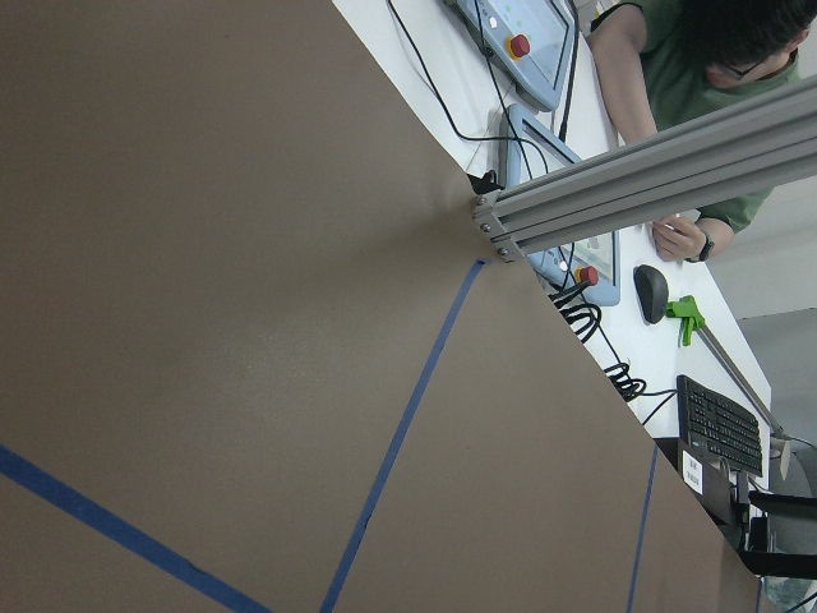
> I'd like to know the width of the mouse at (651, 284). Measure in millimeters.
Close to 58 millimeters.
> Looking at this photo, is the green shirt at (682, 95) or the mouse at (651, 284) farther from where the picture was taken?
The green shirt is further.
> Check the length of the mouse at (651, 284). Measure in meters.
0.102 meters.
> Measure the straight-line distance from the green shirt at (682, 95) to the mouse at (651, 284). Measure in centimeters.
About 46.7 centimeters.
